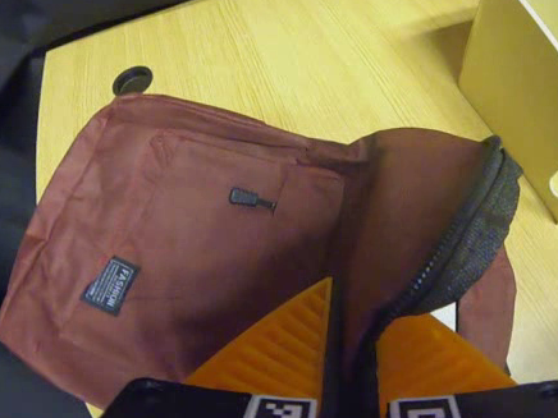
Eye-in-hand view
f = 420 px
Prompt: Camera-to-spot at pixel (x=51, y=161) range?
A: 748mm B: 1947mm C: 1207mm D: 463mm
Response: D

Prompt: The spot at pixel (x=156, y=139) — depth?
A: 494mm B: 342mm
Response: B

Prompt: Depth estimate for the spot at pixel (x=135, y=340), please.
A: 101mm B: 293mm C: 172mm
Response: B

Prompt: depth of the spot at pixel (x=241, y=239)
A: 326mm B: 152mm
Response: A

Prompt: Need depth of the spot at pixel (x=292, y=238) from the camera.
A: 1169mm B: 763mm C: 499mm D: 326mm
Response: D

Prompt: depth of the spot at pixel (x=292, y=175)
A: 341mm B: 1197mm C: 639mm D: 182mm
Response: A

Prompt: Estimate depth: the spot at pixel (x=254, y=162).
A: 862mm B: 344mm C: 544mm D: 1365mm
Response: B

